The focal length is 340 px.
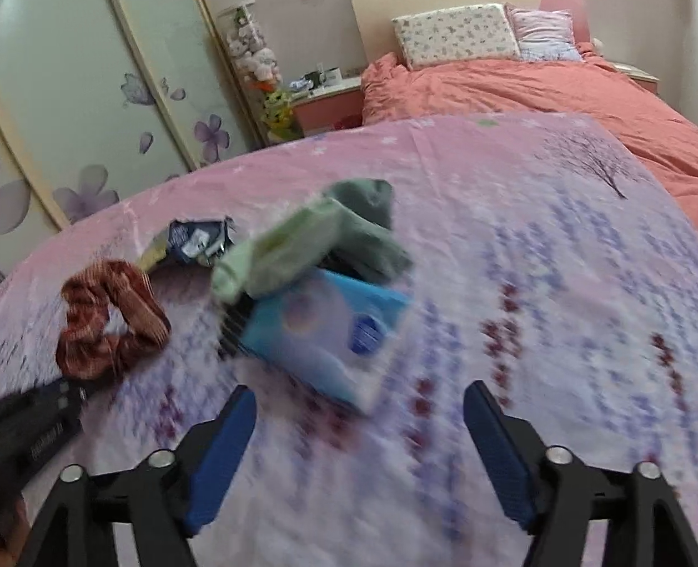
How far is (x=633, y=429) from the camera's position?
0.319 ft

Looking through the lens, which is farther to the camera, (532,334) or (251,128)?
(251,128)

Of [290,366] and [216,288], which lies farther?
[216,288]

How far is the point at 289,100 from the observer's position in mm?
1796

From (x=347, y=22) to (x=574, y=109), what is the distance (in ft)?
4.748

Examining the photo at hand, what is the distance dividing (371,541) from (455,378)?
0.258 feet

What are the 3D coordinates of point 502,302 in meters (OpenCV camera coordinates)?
(0.078, 0.009, 0.163)

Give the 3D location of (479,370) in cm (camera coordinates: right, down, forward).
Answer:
(5.8, 3.8, 14.2)

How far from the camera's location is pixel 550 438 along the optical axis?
0.110 m

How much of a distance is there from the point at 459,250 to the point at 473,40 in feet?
6.244

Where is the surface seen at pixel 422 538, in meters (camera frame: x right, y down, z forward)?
(0.026, 0.093, 0.098)

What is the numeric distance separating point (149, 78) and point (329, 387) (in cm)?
169.3

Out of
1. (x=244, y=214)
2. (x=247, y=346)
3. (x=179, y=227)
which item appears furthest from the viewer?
(x=244, y=214)

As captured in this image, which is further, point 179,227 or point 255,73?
point 255,73

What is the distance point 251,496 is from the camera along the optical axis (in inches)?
4.92

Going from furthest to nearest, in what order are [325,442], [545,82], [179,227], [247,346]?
[545,82] → [179,227] → [247,346] → [325,442]

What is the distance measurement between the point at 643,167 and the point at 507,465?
0.310m

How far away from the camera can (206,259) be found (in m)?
0.236

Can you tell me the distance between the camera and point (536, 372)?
13.2 centimetres

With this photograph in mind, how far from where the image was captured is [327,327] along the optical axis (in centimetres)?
14.9

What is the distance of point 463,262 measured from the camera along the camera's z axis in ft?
0.622

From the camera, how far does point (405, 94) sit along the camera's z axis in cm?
122.8

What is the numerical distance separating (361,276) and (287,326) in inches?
1.71
